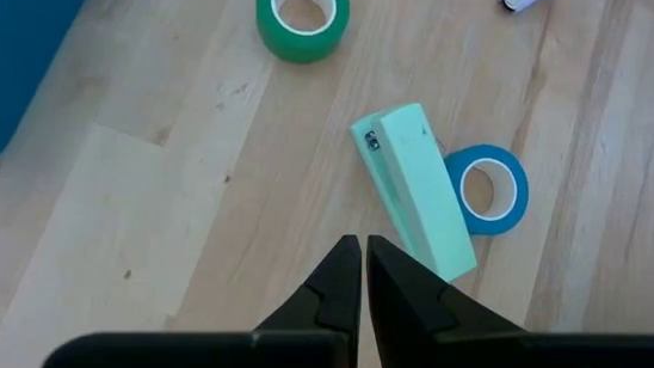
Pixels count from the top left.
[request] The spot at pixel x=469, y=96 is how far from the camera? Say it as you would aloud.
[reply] Two hundred ninety-one millimetres
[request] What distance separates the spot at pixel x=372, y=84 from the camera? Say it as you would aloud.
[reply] Two hundred seventy-nine millimetres
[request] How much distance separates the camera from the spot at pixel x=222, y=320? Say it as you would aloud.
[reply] Two hundred forty-seven millimetres
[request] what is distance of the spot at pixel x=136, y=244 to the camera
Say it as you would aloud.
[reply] Two hundred forty-two millimetres
